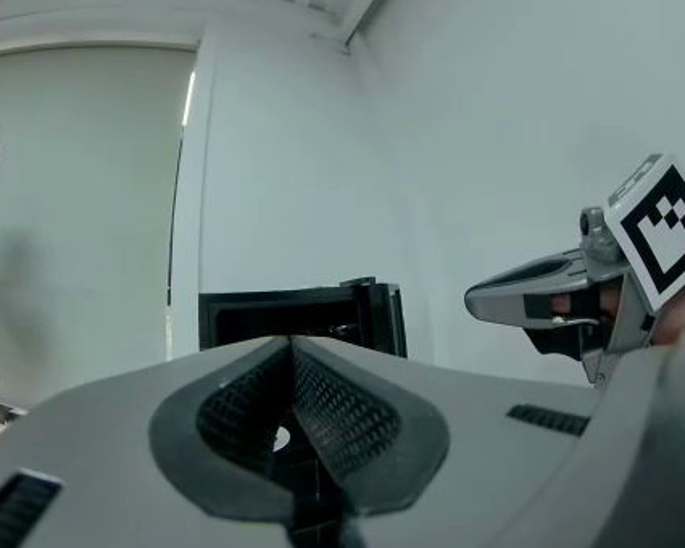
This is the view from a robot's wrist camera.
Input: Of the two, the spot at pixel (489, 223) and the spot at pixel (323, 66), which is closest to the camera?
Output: The spot at pixel (489, 223)
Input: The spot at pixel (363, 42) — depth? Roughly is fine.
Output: 135 cm
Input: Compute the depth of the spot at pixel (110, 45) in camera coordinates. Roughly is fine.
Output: 66 cm
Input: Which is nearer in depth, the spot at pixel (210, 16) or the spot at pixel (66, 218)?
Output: The spot at pixel (66, 218)
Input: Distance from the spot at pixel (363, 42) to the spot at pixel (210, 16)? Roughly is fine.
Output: 115 cm
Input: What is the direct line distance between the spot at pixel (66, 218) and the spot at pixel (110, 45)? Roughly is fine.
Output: 127 cm
